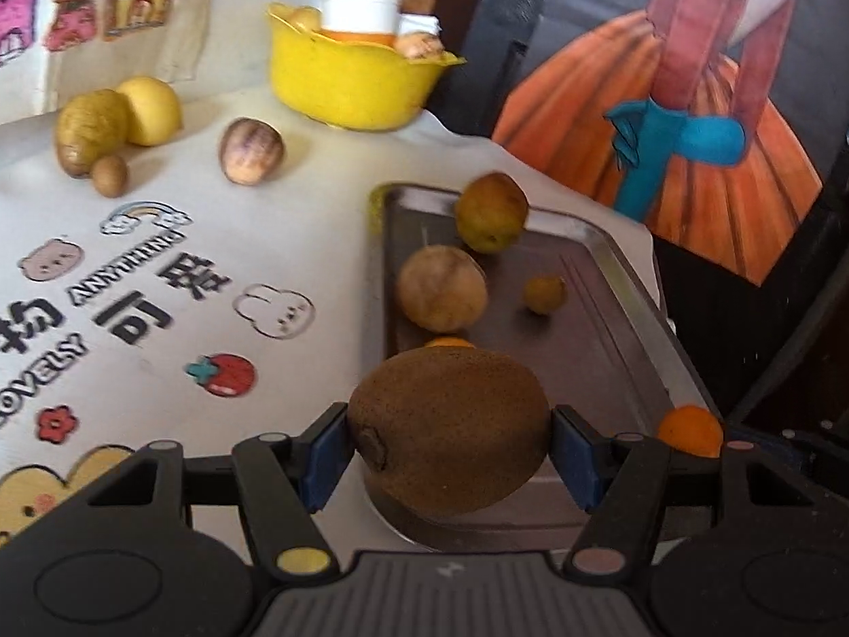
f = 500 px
**Imagine the robot picked up the metal tray at 606,356 and placed it at the large brown kiwi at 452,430. Would it have moved the object closer to the camera or farther from the camera?**
Closer.

**When the large brown kiwi is moved to the metal tray at 606,356, does it go right or left in the photo?**
Right.

**To be placed on the small round brown fruit at 251,147, does the metal tray at 606,356 have to go down or up in the frame?**
Up.

**Which side is the metal tray at 606,356 on compared to the small round brown fruit at 251,147 in the image, right or left?**
Right.

**Is the large brown kiwi narrow enough to fit between fingers with a 12 cm opening?**
Yes.

**To get the small round brown fruit at 251,147 over to the large brown kiwi, would it have to move closer to the camera or farther from the camera?**
Closer.

